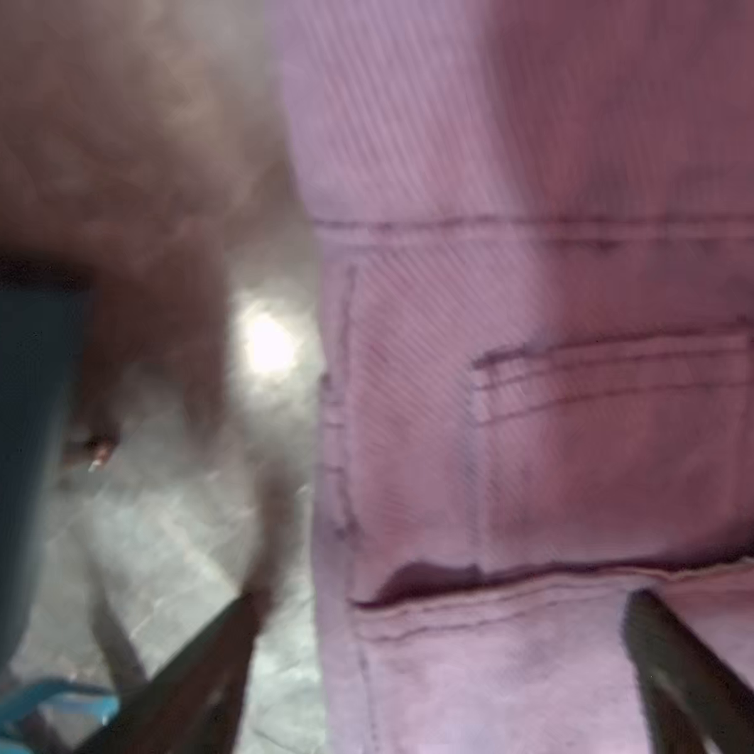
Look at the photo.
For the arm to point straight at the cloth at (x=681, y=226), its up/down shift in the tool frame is 8 cm up.
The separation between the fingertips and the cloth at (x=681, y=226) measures 9 cm.
